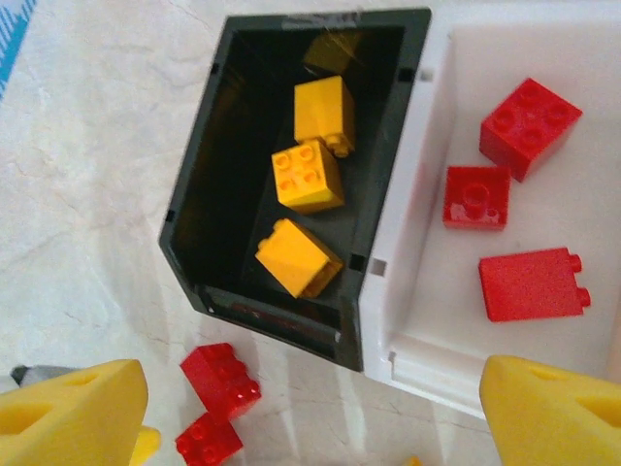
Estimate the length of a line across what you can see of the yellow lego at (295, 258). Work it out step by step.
Actual size ~ 4.7 cm
Edge pixels: (270, 236), (325, 285)
Size in the image = sqrt((325 - 270)**2 + (285 - 236)**2) = 74 px
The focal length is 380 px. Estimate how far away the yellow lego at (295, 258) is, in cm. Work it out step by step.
Distance = focal length * actual size / size in the image = 380 * 4.7 / 74 = 24.1 cm
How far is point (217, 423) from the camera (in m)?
0.234
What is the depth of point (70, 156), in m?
0.386
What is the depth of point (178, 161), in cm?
32.6
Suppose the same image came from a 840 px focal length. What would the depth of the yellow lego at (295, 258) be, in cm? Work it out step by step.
Distance = focal length * actual size / size in the image = 840 * 4.7 / 74 = 53.4 cm
